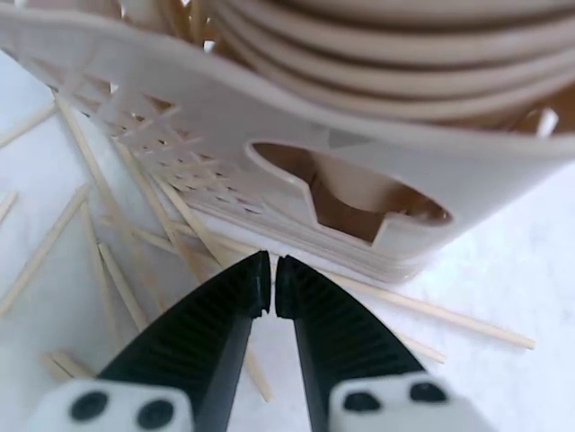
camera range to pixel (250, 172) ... 12.1 centimetres
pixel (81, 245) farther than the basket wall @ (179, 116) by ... 13.5 centimetres
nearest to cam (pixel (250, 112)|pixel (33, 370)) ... pixel (250, 112)
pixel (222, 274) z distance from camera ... 12.7 centimetres
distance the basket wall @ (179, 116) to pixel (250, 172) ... 2.8 centimetres
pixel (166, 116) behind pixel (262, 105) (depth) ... 2.8 centimetres
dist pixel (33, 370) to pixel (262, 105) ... 22.1 centimetres
